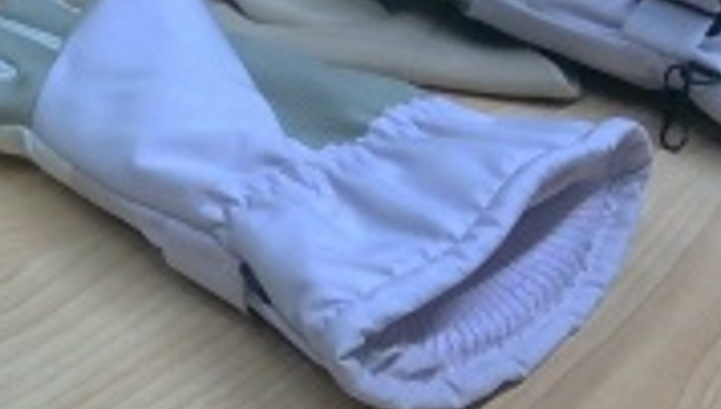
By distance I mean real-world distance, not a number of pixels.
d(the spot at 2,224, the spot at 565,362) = 15 cm
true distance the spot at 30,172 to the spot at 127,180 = 7 cm
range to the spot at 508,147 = 20 cm
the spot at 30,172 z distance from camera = 26 cm
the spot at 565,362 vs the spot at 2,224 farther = the spot at 2,224
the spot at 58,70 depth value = 24 cm
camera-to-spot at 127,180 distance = 21 cm
